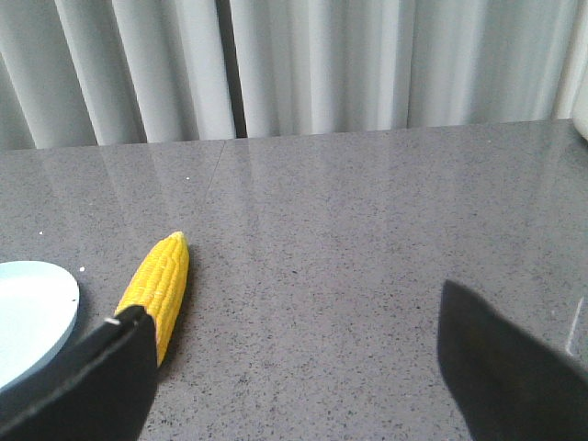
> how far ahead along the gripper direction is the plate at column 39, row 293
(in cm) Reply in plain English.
30.0 centimetres more.
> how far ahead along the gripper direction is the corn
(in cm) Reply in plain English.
24.2 centimetres more.
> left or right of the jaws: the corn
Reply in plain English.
Left, I think.
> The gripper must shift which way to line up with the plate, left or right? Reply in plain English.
left
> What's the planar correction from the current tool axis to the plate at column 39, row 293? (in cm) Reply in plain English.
It's 25.7 centimetres left and 16.8 centimetres down in the gripper's frame.
